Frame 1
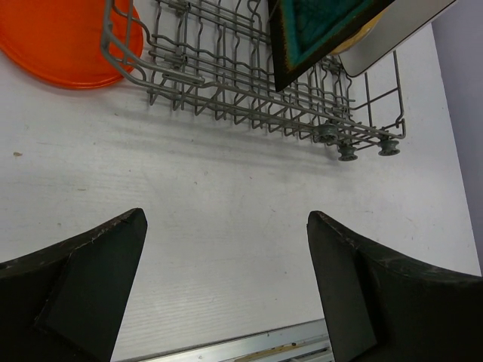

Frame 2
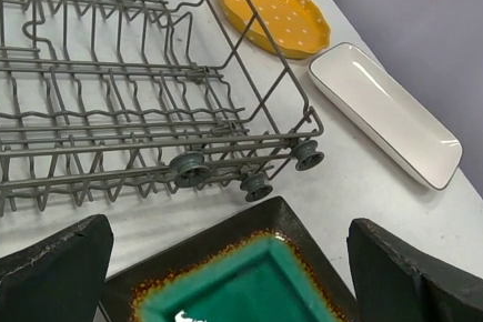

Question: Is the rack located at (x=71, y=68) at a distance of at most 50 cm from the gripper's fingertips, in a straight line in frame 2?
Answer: Yes.

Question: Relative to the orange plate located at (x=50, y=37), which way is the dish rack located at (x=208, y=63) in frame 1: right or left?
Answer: Right.

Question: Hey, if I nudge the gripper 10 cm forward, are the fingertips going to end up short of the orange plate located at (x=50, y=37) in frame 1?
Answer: Yes.

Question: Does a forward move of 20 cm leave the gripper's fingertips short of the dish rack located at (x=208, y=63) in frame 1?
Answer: Yes.

